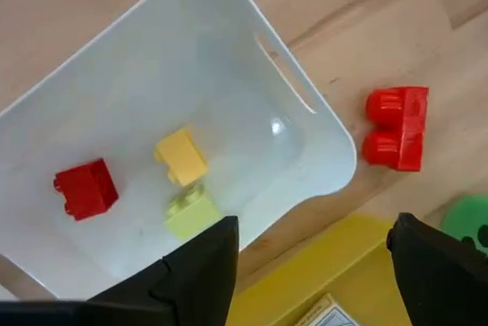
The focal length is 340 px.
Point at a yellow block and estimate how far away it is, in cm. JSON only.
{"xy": [176, 151], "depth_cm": 21.5}
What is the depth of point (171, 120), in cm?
24.4
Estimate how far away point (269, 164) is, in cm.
26.5
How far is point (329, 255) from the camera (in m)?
0.250
